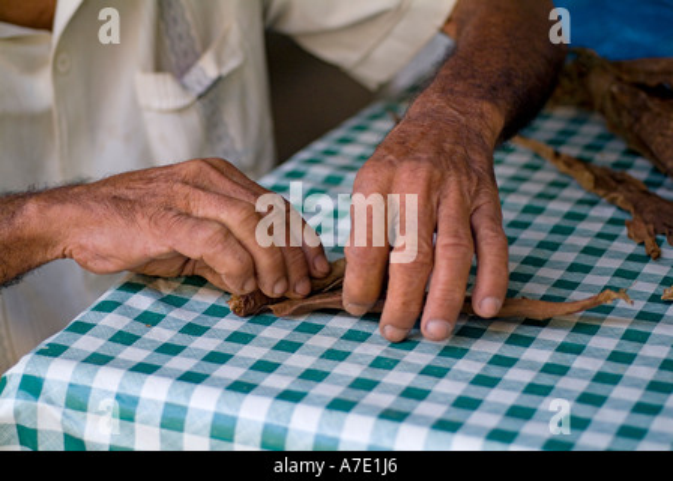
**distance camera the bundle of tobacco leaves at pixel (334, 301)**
The distance from the camera to the bundle of tobacco leaves at pixel (334, 301) is 87.8 cm.

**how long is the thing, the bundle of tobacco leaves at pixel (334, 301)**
Based on the photo, the length of the bundle of tobacco leaves at pixel (334, 301) is estimated at 25.0 cm.

